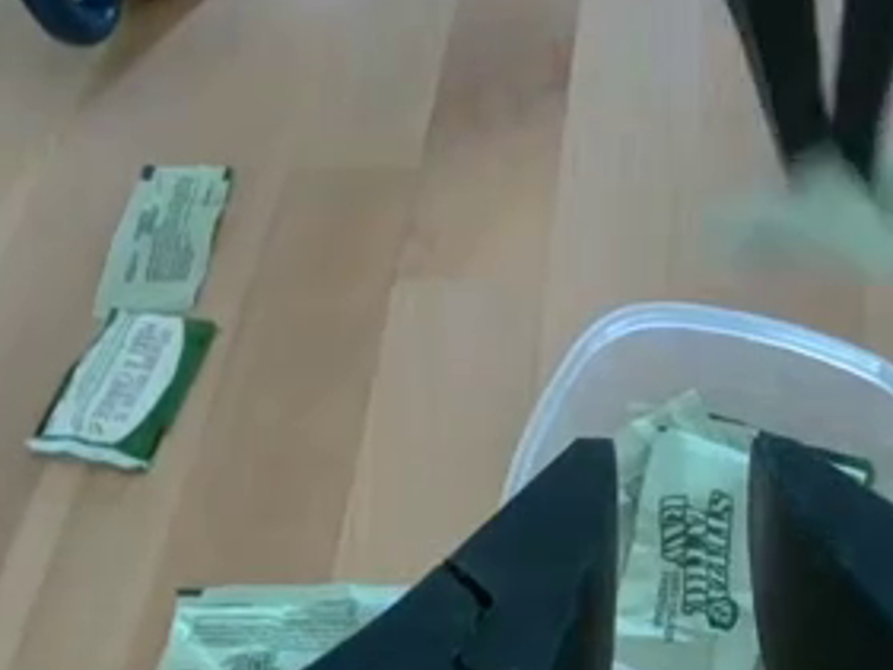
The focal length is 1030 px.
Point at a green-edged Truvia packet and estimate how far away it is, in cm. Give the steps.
Position in the image: (122, 392)
Edges: (86, 458), (163, 315)
Size in pixels = √((163 − 86)² + (458 − 315)²) = 162 px
Physical size ≈ 4.9 cm
Depth = focal length × physical size ÷ size in pixels = 1030 × 4.9 ÷ 162 = 31.2 cm
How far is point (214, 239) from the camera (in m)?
0.34
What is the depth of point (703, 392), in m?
0.24
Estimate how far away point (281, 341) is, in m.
0.31
